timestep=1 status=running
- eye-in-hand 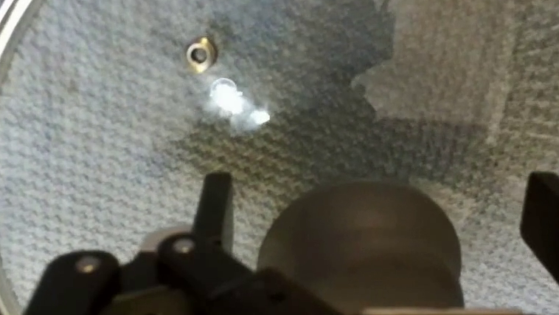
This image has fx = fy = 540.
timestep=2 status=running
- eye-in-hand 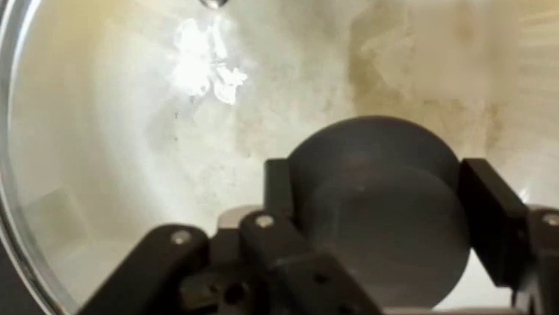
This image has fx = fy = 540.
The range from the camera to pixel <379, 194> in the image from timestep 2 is 14.8 cm.
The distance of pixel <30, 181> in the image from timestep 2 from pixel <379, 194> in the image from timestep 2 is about 14.4 cm.
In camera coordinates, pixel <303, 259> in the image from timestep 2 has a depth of 10.4 cm.
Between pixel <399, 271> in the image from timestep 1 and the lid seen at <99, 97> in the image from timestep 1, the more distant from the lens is the lid seen at <99, 97> in the image from timestep 1.
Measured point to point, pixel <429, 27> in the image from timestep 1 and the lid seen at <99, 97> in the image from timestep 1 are 11.2 cm apart.
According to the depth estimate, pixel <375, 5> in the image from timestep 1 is 17.1 cm from the camera.
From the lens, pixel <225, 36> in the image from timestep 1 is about 17.5 cm away.
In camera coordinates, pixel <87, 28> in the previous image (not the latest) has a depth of 17.3 cm.
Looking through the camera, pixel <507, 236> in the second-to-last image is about 20.4 cm away.
